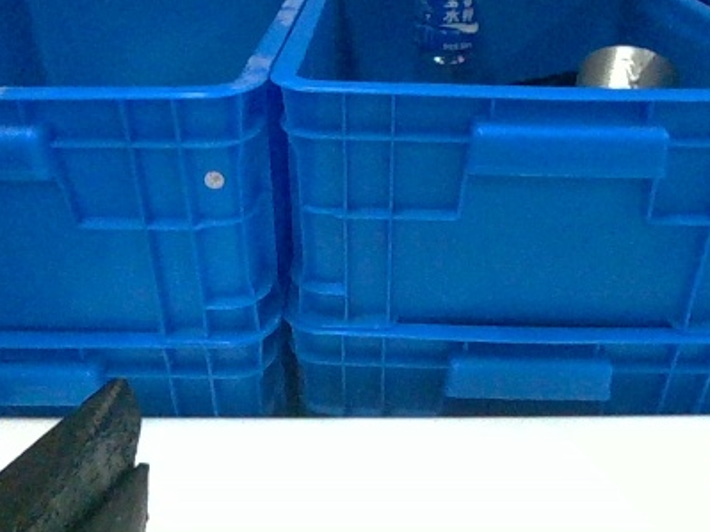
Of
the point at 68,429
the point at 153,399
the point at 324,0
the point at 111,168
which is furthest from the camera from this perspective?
the point at 324,0

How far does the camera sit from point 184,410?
0.460m

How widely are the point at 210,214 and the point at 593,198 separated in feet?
0.683

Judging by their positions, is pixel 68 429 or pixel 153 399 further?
pixel 153 399

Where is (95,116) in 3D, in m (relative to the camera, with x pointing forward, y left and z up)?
(0.355, 0.128, 0.074)

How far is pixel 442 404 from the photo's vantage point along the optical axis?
0.472m

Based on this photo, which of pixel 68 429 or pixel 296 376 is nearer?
pixel 68 429

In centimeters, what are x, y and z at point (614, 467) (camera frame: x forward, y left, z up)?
(41.2, -15.0, -11.6)

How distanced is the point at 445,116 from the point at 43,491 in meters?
0.314

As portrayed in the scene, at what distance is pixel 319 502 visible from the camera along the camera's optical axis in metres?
0.397

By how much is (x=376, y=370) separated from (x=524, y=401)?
0.329 ft

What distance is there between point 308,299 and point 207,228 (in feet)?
0.267

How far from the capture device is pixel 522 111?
0.362 meters

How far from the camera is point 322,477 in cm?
41.1

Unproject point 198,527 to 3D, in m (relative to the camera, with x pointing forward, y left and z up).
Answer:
(0.385, 0.083, -0.139)

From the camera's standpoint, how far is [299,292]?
0.438 metres

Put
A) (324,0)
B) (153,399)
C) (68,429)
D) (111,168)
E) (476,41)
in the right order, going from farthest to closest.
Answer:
(476,41) → (324,0) → (153,399) → (111,168) → (68,429)

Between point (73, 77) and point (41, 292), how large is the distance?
1.274 feet

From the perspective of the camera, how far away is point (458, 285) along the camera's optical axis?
1.400 ft

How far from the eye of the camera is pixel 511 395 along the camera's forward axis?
0.446 meters

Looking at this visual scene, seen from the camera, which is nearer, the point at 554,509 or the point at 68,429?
the point at 68,429

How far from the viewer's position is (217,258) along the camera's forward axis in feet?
1.319

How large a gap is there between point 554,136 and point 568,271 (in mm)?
95
